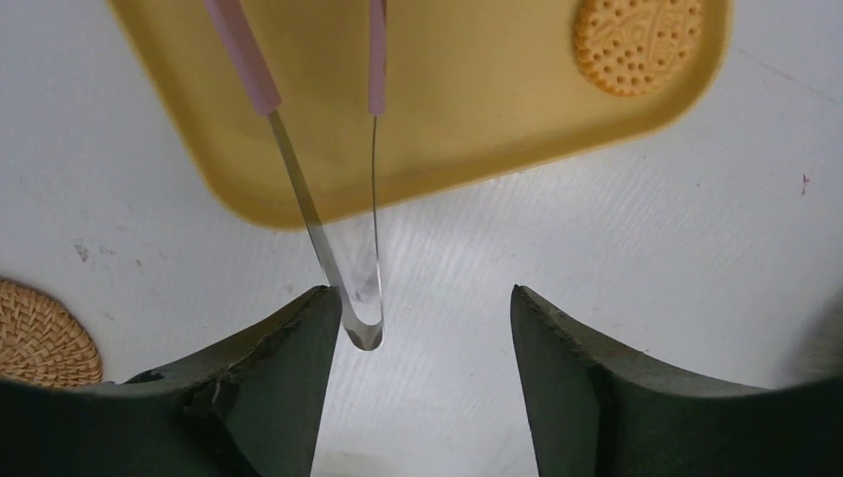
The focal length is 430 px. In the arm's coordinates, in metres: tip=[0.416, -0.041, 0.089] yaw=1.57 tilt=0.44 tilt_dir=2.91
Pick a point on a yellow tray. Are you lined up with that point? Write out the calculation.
Yellow tray: at (496, 108)
Going straight down, the gripper lands at: (410, 219)
Error right in the image ~ 0.038 m
Error up in the image ~ 0.052 m
Image right, in the arm's axes = (cos(yaw), sin(yaw)) = (cos(1.57), sin(1.57)) = (0.001, 1.000)
Image up, in the arm's axes = (-sin(yaw), cos(yaw)) = (-1.000, 0.001)
Move = error right * image right + error up * image up = 0.038 * (0.001, 1.000) + 0.052 * (-1.000, 0.001) = (-0.052, 0.038) m
New position = tip + move = (0.416, -0.041) + (-0.052, 0.038) = (0.364, -0.003) m
Distance to move = sqrt((-0.052)**2 + 0.038**2) = 0.064 m
Lined up (within 0.02 m)? 0.064 >= 0.02, so no
